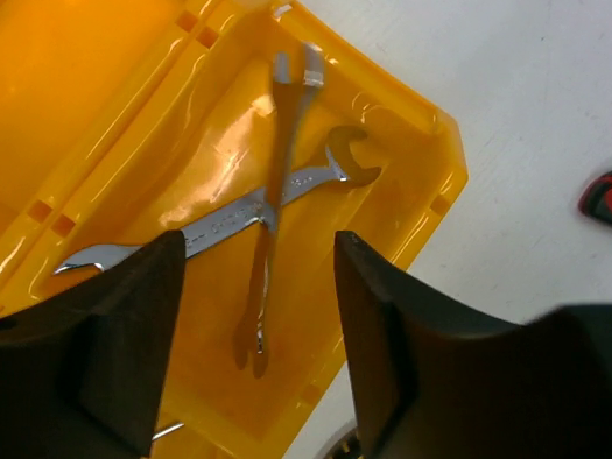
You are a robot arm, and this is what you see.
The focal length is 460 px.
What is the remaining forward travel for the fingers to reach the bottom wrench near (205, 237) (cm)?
2.4
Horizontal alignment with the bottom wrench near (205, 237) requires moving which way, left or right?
left
